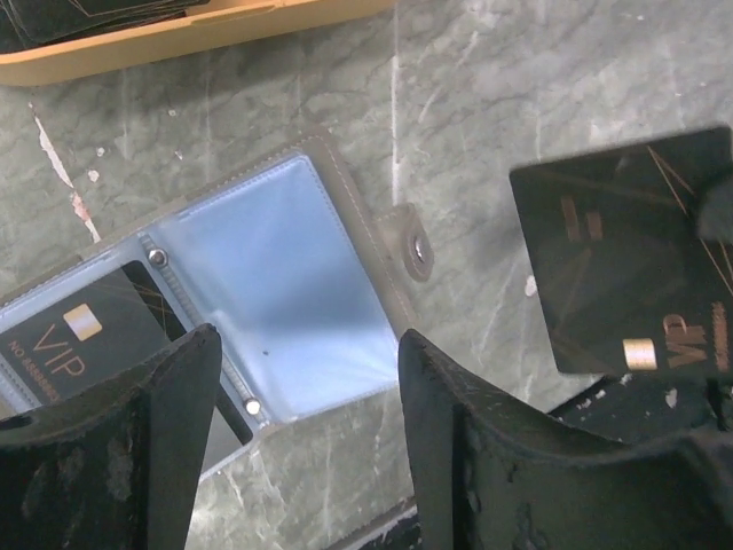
- What's the spatial distance between the grey card holder near (280, 287) and the black credit card near (629, 252) in cm? Format: JSON
- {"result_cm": 11.5}
- What's the spatial distance between the surface at (704, 273) and the surface at (8, 448) in cm? Format: JSON
- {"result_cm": 16.3}
- What's the spatial distance between the surface at (261, 183) and the surface at (299, 331) in cm? Format: JSON
- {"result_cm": 6.0}
